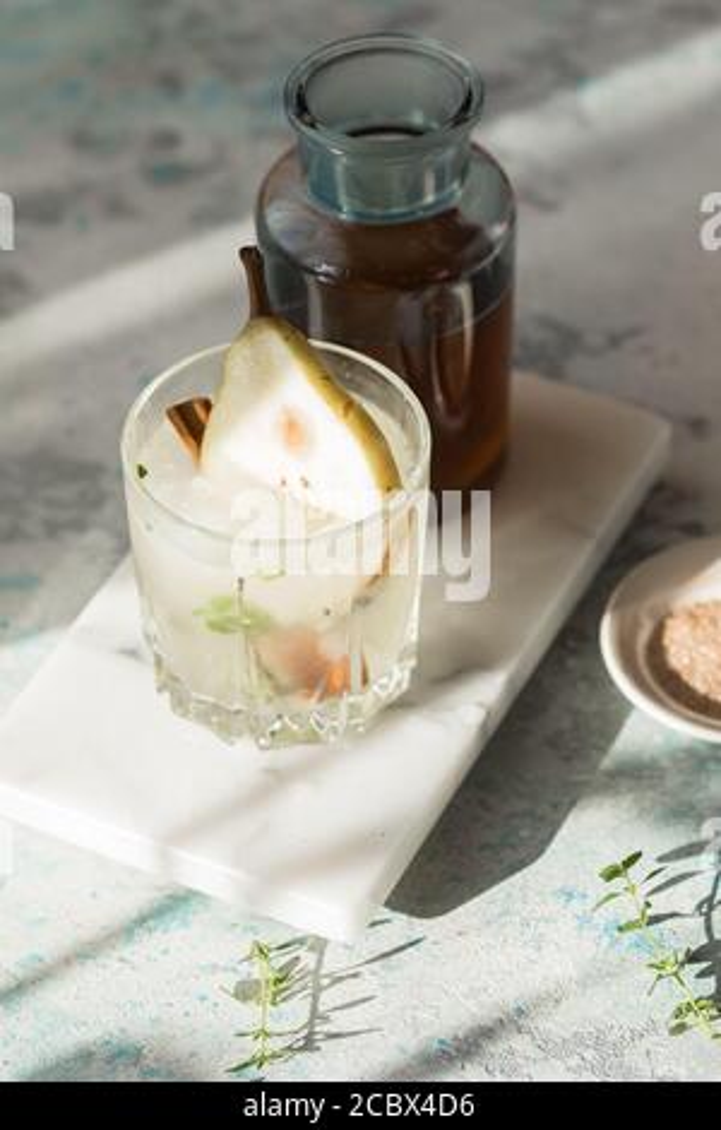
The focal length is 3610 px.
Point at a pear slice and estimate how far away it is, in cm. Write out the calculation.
Pixel: (292, 419)
Edges: (241, 251), (359, 518)
Size in pixels = sqrt((359 - 241)^2 + (518 - 251)^2) = 292 px
Real size: about 8.0 cm
Depth = focal length * real size / size in pixels = 3610 * 8.0 / 292 = 98.9 cm
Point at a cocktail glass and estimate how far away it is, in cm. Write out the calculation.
Pixel: (267, 602)
Edges: (277, 741), (316, 342)
Size in pixels = sqrt((316 - 277)^2 + (741 - 342)^2) = 401 px
Real size: about 11.1 cm
Depth = focal length * real size / size in pixels = 3610 * 11.1 / 401 = 99.9 cm
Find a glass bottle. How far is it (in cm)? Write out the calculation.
Pixel: (402, 236)
Edges: (344, 44), (474, 482)
Size in pixels = sqrt((474 - 344)^2 + (482 - 44)^2) = 457 px
Real size: about 13.1 cm
Depth = focal length * real size / size in pixels = 3610 * 13.1 / 457 = 103.5 cm
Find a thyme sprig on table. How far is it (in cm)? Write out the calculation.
Pixel: (270, 1001)
Edges: (260, 1068), (279, 943)
Size in pixels = sqrt((279 - 260)^2 + (1068 - 943)^2) = 126 px
Real size: about 3.4 cm
Depth = focal length * real size / size in pixels = 3610 * 3.4 / 126 = 97.4 cm
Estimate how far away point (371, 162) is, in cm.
101.4
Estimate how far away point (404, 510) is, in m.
0.99
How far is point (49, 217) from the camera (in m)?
1.22
